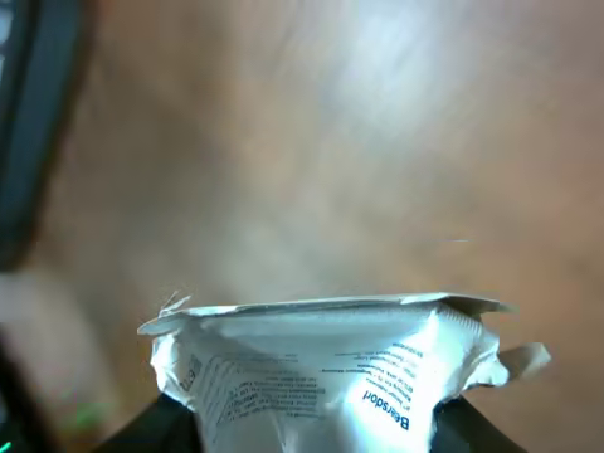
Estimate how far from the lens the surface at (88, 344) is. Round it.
In camera coordinates, the surface at (88, 344) has a depth of 0.35 meters.

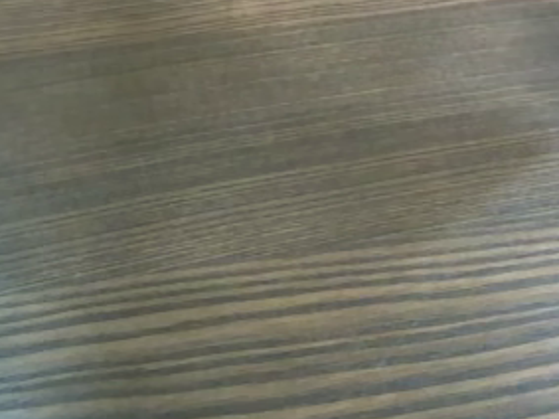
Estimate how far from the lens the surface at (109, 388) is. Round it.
In camera coordinates, the surface at (109, 388) has a depth of 0.21 meters.

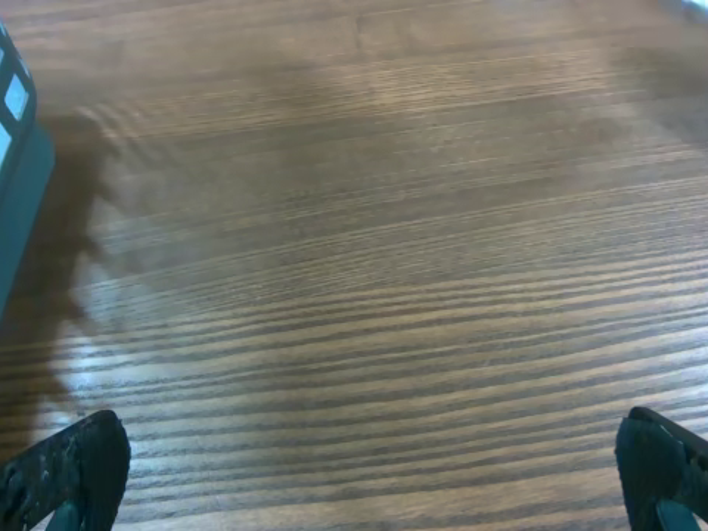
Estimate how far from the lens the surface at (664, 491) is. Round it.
In camera coordinates, the surface at (664, 491) has a depth of 0.08 meters.

